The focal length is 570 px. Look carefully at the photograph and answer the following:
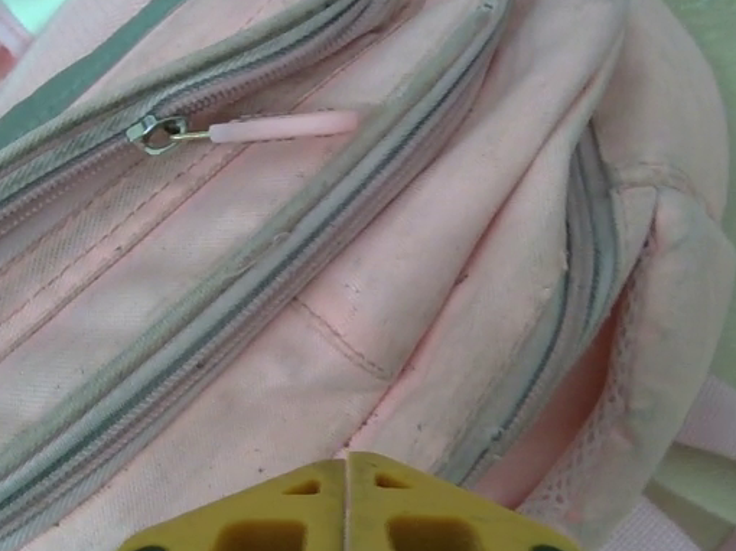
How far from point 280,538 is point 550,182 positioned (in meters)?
0.108

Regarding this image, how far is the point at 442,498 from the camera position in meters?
0.076

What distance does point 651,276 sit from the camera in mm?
151

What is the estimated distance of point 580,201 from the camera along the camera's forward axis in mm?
153

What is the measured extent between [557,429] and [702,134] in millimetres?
97

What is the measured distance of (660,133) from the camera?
0.525 feet

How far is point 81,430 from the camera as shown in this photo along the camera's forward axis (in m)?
0.130

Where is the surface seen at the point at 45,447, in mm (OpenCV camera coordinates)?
(-76, 40, 129)

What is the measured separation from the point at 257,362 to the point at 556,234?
0.081 m

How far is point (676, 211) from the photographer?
0.152 meters

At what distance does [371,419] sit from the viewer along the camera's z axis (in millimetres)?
135

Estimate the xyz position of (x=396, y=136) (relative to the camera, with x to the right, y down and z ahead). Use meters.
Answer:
(0.007, -0.036, 0.146)

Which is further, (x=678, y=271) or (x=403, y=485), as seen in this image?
(x=678, y=271)

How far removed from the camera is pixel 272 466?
130 millimetres

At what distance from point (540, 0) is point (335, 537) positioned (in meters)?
0.160

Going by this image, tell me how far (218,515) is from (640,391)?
120 millimetres

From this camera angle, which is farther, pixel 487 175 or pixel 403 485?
pixel 487 175

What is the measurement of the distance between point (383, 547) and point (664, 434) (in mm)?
115

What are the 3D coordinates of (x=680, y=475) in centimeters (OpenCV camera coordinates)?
(9.3, 6.0, 16.9)

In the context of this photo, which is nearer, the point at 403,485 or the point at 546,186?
the point at 403,485

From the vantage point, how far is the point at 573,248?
0.485ft
